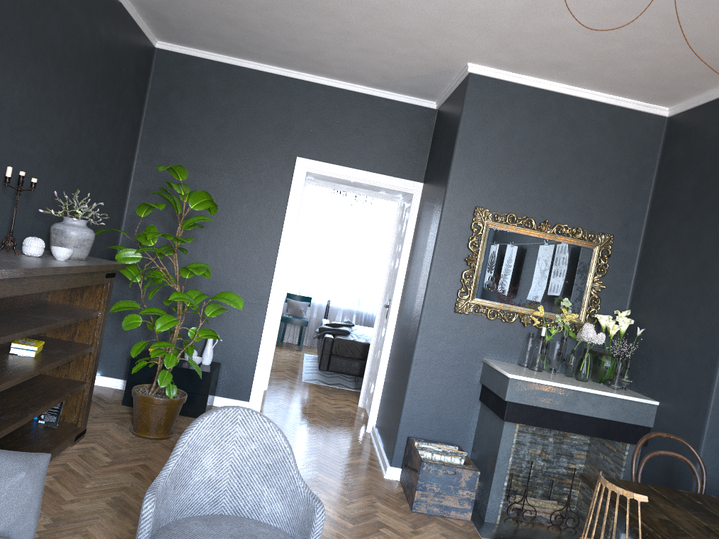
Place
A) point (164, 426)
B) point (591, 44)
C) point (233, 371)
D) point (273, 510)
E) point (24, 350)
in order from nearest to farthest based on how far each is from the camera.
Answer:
1. point (273, 510)
2. point (24, 350)
3. point (591, 44)
4. point (164, 426)
5. point (233, 371)

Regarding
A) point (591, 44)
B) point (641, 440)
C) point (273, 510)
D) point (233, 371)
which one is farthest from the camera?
point (233, 371)

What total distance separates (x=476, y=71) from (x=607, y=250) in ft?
5.23

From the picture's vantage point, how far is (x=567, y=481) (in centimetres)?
455

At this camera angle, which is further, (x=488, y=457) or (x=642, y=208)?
(x=642, y=208)

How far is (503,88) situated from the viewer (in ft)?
14.7

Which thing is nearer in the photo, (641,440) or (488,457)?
(641,440)

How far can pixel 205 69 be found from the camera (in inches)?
214

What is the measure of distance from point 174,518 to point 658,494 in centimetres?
205

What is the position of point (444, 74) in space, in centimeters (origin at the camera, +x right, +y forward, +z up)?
(64, 477, 148)

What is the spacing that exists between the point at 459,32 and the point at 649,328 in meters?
2.34

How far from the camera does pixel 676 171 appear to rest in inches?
171

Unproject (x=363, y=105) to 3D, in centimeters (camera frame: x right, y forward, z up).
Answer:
(3, 556, 145)

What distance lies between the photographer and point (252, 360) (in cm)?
554

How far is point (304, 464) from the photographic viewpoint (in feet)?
14.5

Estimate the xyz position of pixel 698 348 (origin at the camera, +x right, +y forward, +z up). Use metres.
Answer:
(2.01, 3.71, -0.47)

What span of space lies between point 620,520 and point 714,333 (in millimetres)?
1382

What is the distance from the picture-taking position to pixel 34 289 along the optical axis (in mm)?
2914

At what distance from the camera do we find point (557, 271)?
4531 mm

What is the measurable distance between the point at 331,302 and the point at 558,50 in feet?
22.1

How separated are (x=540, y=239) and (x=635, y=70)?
1.25 meters

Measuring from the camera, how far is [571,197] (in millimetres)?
4549
